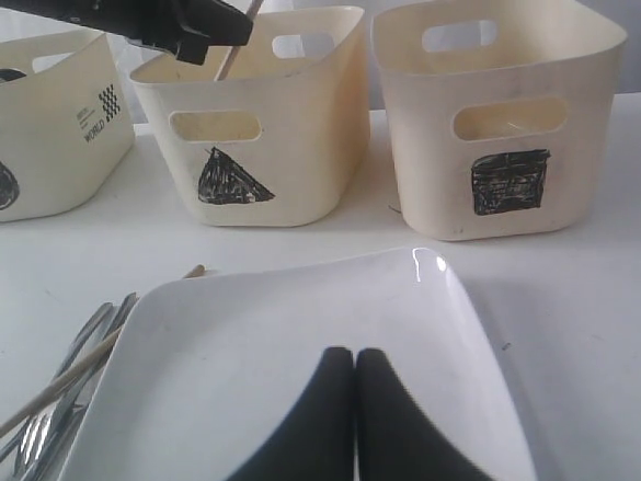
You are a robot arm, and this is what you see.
In this picture, the plate @ [275, 351] is left of the gripper or right?
[a] right [b] left

b

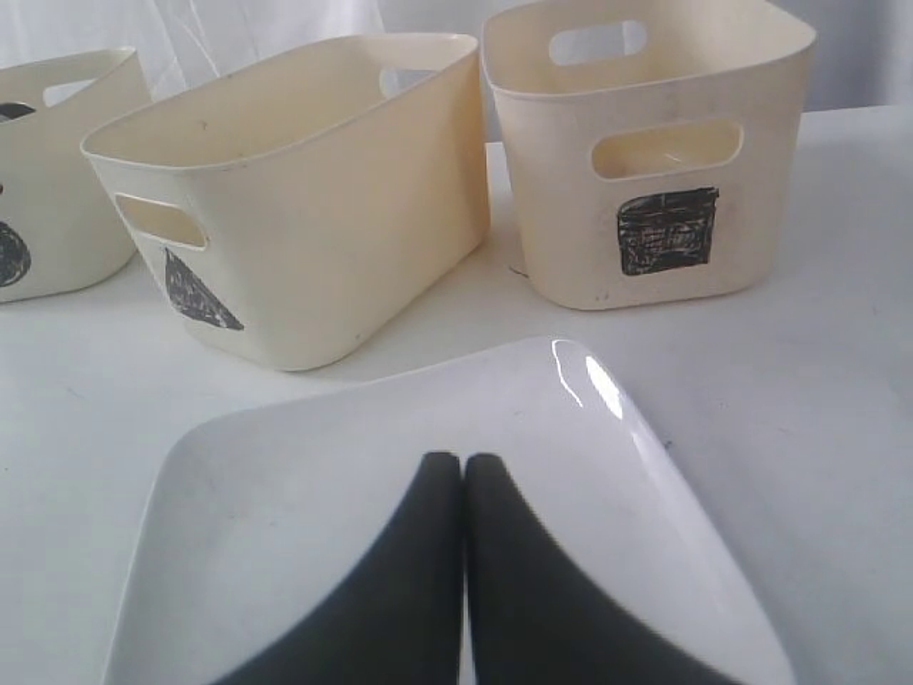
In this picture, the white square plate @ [287, 487] is left of the gripper or right?
[a] left [b] right

a

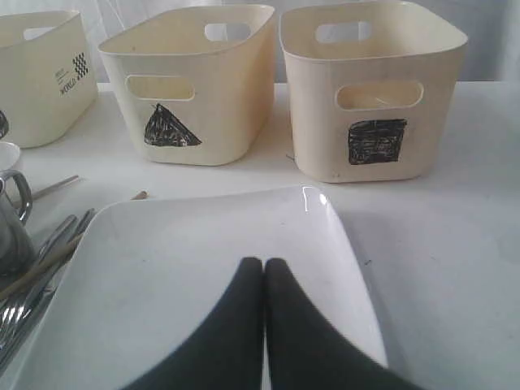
In this picture, the large white square plate @ [204, 260] is left of the gripper or right?
[a] left [b] right

a

